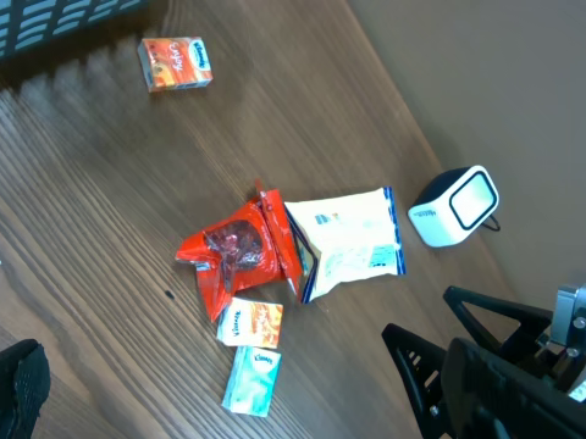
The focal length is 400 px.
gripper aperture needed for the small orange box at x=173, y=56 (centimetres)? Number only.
7.5

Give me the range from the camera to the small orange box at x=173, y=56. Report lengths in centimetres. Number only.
43.5

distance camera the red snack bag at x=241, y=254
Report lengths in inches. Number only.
17.0

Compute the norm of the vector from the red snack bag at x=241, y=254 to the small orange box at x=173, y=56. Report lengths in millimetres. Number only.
230

